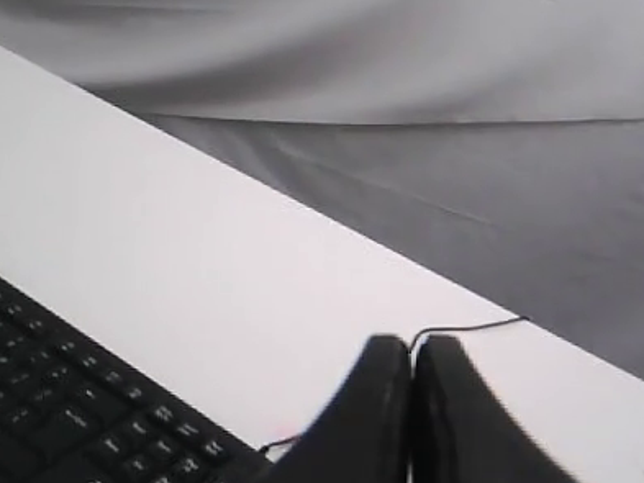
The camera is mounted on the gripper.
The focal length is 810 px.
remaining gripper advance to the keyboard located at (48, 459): 25 cm.
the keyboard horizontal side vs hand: Left.
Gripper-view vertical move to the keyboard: Down.
